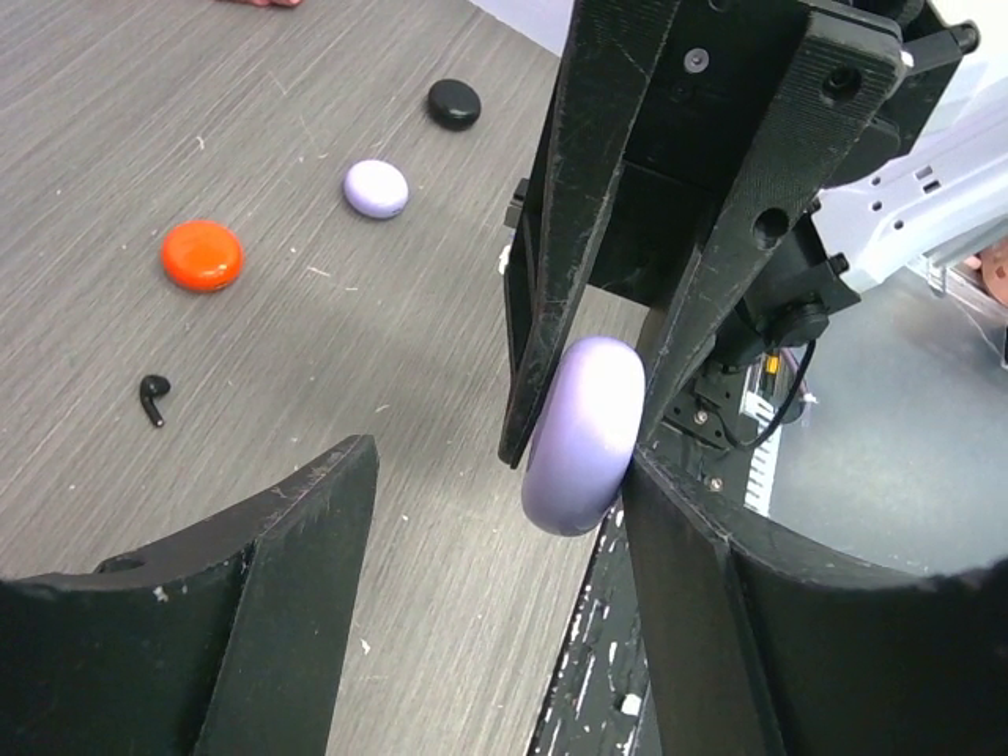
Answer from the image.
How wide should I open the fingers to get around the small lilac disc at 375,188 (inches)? 1.9
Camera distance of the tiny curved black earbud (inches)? 14.5
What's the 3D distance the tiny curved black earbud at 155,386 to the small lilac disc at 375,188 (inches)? 8.4
